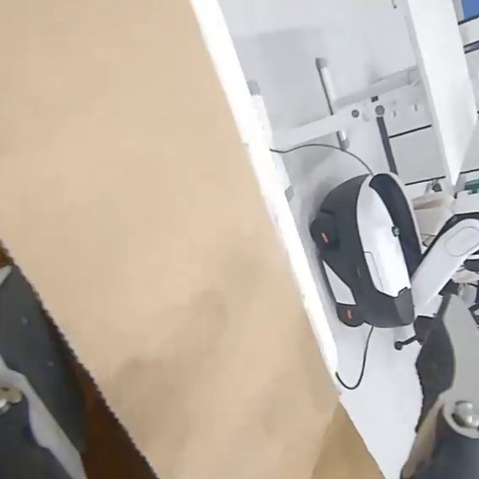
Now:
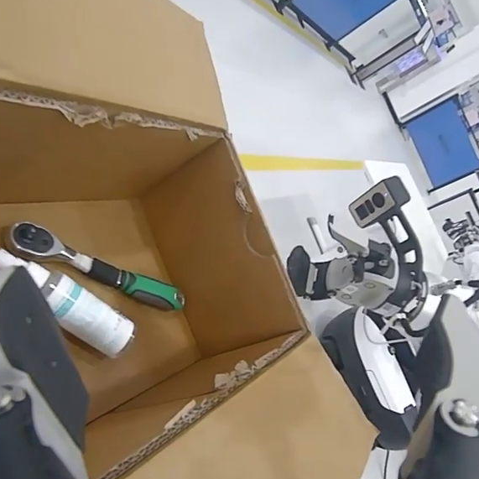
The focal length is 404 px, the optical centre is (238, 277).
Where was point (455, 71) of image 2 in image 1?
out of view
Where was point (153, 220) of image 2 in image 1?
hidden
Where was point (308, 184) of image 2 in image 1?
[320, 9]
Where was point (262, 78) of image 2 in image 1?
out of view
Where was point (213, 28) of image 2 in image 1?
out of view
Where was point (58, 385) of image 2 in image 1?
on the gripper
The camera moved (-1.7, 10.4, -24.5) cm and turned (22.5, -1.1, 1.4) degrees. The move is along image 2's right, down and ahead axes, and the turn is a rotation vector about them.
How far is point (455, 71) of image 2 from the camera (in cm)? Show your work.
Same point in image 1: out of view, so can't triangulate
Depth by eye ≈ 534.8 cm
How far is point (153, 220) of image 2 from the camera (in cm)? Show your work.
Same point in image 1: hidden, so can't triangulate
Depth by eye ≈ 49.4 cm
